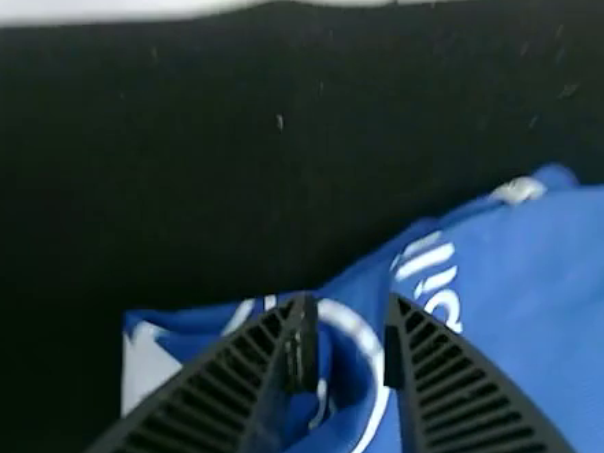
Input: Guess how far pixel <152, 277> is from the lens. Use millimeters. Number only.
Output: 198
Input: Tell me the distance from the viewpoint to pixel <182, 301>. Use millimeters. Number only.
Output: 194
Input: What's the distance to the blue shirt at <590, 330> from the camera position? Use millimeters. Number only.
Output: 159
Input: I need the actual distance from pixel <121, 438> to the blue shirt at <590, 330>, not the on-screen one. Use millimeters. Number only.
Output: 123
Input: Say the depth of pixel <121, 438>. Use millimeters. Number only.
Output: 91
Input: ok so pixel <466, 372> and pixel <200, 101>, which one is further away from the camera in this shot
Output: pixel <200, 101>
